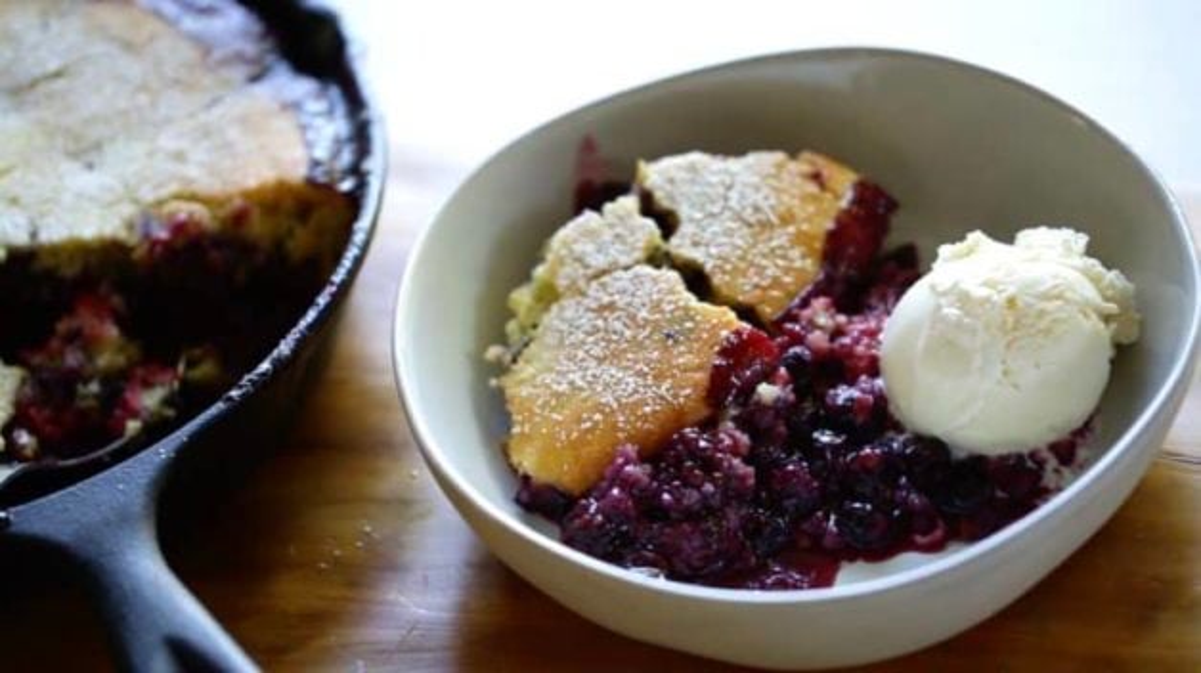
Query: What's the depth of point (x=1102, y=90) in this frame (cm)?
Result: Close to 64.0 cm.
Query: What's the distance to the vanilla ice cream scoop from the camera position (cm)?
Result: About 46.9 cm.
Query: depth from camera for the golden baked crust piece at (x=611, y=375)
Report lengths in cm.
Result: About 49.3 cm.
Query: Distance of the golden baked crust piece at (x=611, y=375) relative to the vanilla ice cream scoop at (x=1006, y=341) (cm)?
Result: Close to 8.4 cm.
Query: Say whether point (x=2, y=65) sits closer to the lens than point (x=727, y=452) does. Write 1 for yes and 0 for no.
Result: 0
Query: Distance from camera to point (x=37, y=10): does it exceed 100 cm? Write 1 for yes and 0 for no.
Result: 0
